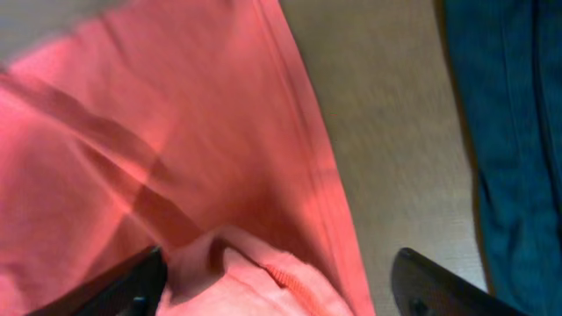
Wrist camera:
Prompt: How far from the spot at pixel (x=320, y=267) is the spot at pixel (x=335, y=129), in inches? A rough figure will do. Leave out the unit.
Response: 4

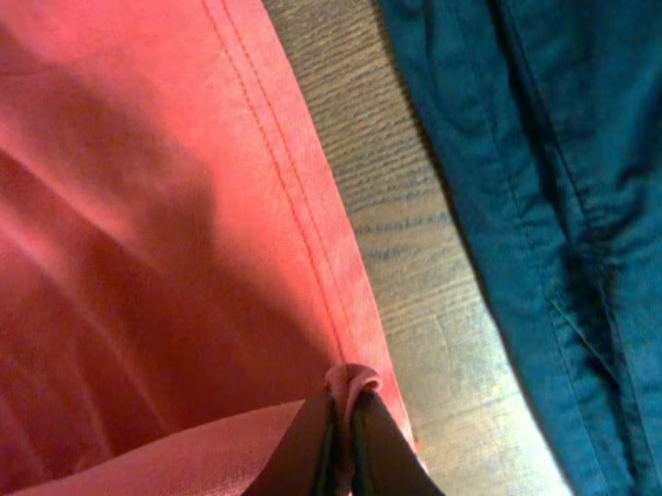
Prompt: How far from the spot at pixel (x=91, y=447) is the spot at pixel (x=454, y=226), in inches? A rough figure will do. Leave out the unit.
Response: 7

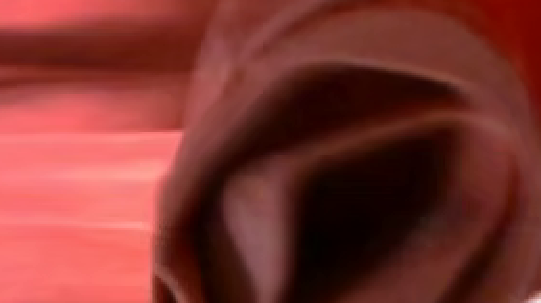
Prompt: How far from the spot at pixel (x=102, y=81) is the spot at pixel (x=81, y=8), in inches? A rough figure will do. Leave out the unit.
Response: 1

